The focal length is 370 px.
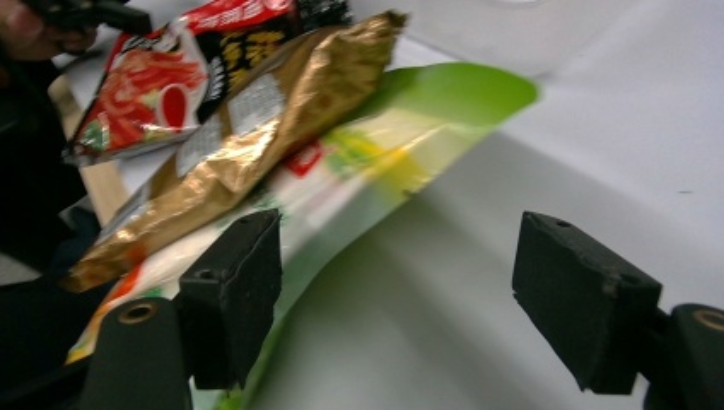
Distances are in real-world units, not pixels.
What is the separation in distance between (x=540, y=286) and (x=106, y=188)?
31.9 centimetres

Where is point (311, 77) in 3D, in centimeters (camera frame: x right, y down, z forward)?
(-2.0, -5.0, 14.7)

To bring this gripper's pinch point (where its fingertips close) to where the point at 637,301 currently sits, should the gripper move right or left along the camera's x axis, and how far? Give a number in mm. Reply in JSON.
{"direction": "right", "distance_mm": 40}

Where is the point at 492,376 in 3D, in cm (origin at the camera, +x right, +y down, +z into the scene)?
(4.9, 6.4, 13.8)

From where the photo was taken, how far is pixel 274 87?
0.162 metres

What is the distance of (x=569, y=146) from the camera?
0.595ft

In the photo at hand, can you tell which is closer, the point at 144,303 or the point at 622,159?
the point at 144,303

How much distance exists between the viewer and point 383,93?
0.161m

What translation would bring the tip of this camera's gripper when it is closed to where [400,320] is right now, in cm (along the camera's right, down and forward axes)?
(0.8, 4.3, 4.8)

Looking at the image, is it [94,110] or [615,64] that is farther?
[94,110]

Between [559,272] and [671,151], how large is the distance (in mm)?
133

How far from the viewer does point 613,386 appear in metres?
0.070

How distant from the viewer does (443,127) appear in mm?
116

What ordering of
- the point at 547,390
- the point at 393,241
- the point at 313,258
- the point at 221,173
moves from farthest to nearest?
1. the point at 393,241
2. the point at 221,173
3. the point at 547,390
4. the point at 313,258

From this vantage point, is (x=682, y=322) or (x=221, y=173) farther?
(x=221, y=173)

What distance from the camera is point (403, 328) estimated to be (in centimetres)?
15.7

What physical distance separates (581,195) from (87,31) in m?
0.439

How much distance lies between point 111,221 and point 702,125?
0.917 feet

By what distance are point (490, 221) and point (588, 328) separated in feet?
0.339

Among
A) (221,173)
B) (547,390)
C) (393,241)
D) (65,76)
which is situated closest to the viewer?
(547,390)

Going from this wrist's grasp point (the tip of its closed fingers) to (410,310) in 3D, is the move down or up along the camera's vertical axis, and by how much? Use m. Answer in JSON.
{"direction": "down", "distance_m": 0.039}

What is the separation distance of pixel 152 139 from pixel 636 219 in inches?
11.08

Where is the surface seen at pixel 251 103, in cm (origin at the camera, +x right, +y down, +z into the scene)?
(-5.0, -4.6, 16.7)

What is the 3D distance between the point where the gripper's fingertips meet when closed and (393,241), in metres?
0.071

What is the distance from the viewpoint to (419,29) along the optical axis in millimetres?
259

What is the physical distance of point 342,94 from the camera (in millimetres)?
152

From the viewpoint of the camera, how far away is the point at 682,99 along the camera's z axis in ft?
0.581
